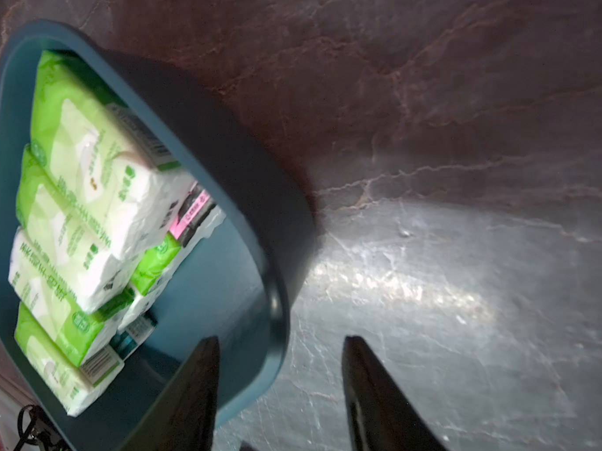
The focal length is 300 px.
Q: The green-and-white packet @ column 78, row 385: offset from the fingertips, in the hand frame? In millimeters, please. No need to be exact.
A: 125 left, 99 down, 50 forward
